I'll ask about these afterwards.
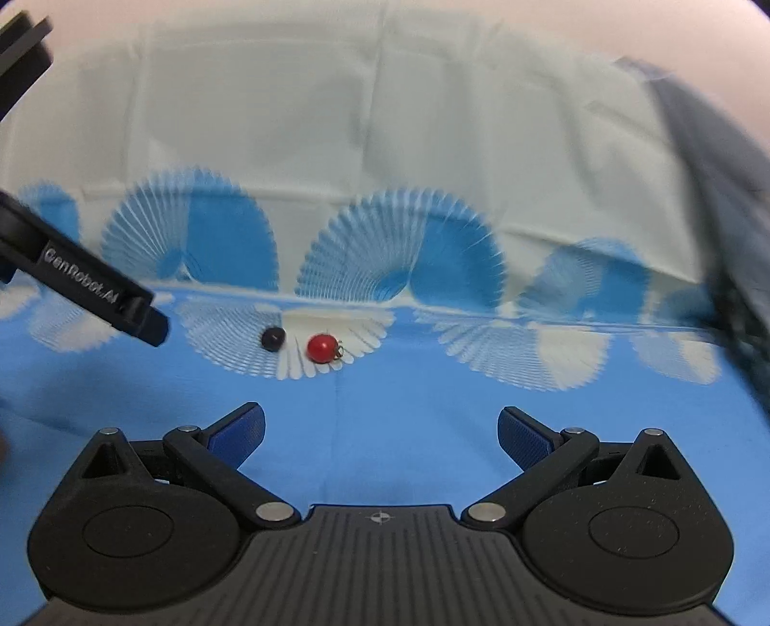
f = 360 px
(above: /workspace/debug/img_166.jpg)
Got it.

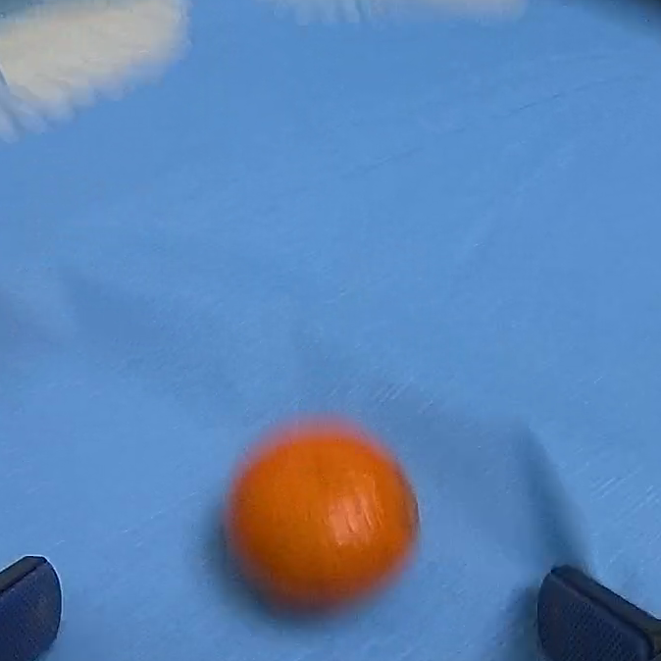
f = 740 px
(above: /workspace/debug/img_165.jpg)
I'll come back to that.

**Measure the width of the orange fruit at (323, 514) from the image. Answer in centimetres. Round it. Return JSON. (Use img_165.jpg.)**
{"estimate_cm": 4}

